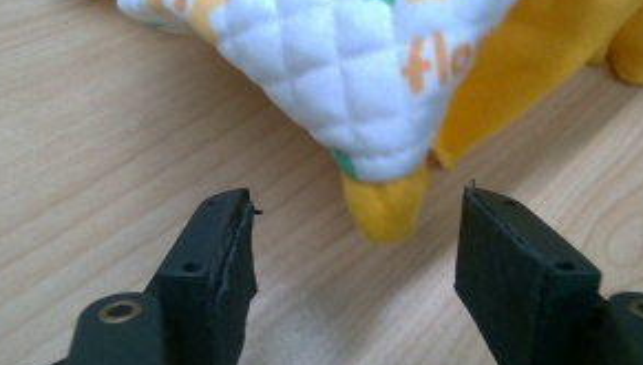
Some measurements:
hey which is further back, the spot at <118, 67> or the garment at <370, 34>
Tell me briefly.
I'd go with the spot at <118, 67>.
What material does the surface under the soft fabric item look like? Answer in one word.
Wood
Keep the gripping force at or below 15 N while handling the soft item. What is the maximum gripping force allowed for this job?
15 N
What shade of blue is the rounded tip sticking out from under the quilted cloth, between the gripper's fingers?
It isn't blue; it's yellow.
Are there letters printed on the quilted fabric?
Yes, orange letters.
